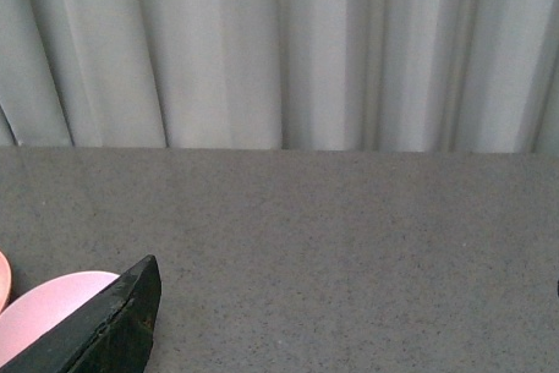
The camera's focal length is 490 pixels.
How far apart are the jaw tips and the bowl located at column 42, row 318 in cm? Format: JSON
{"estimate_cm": 42}
